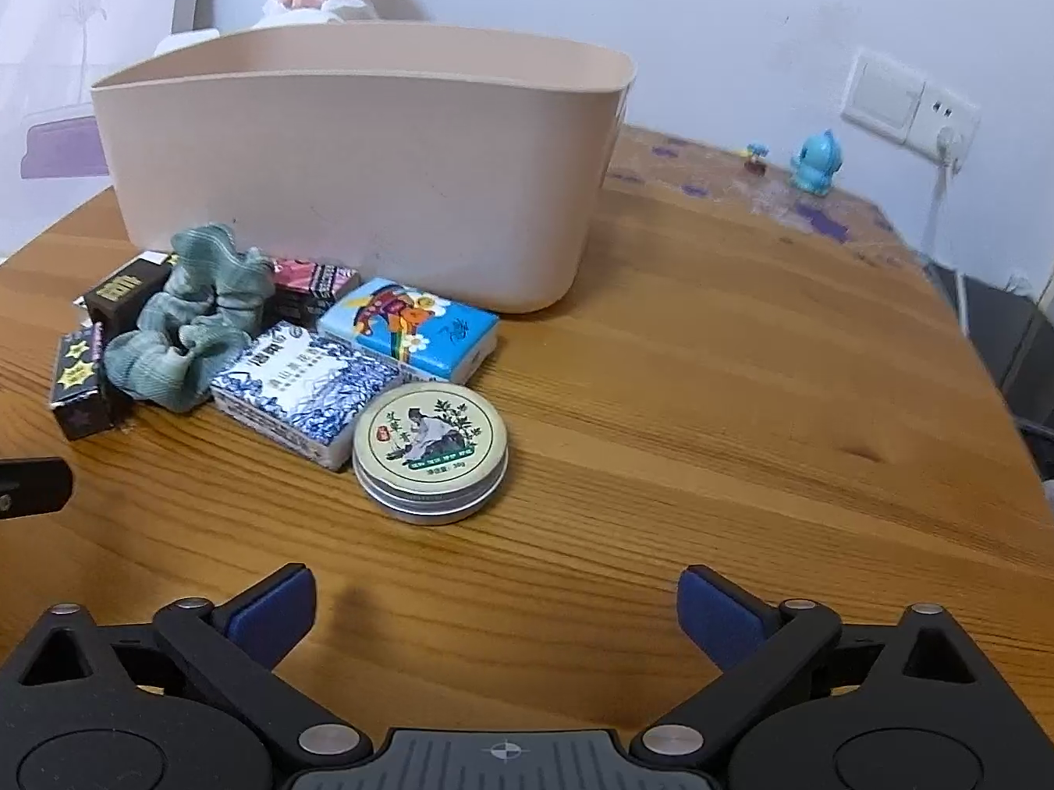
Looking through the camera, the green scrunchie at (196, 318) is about 9.1 inches away.
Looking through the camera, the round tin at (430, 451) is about 7.7 inches away.
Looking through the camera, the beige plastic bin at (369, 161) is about 8.8 inches away.
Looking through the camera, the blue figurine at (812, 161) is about 19.8 inches away.
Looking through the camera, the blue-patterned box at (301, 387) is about 8.1 inches away.
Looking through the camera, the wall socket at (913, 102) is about 18.0 inches away.
